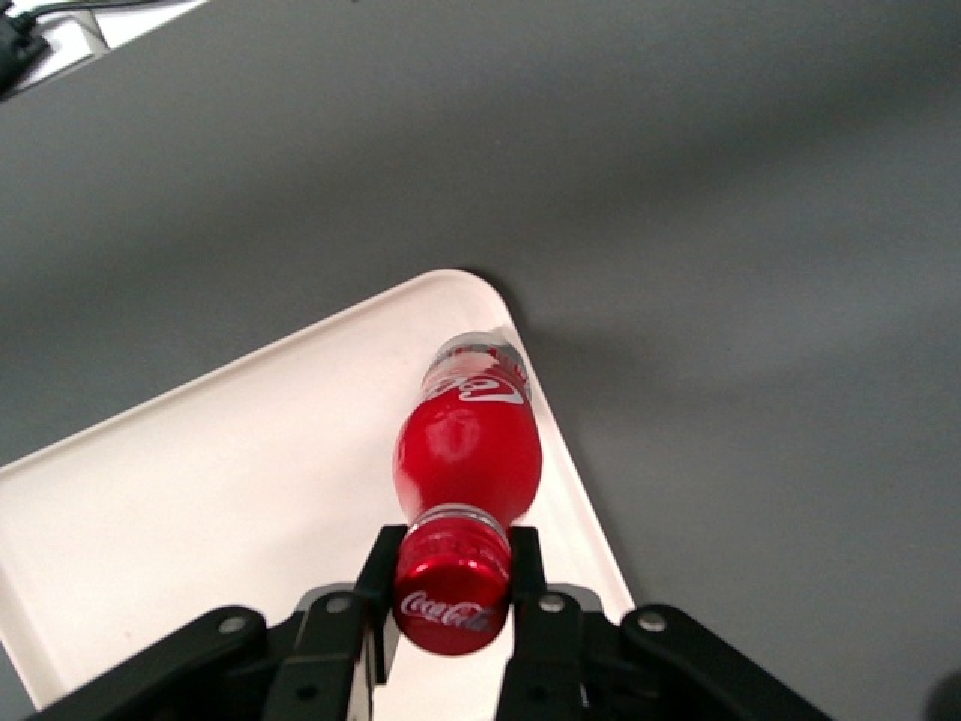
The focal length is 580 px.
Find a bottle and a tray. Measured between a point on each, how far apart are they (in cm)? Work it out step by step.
Bottle: at (469, 443), depth ~ 17.9 cm
Tray: at (237, 488), depth ~ 34.3 cm
Difference in the image plane ~ 15.1 cm
Depth difference = 34.3 - 17.9 = 16.4 cm
Total distance = sqrt(difference in the image plane**2 + depth difference**2) = sqrt(15.1**2 + 16.4**2) = 22.3 cm
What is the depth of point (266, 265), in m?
0.325
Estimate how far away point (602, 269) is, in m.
0.313
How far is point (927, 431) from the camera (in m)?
0.311
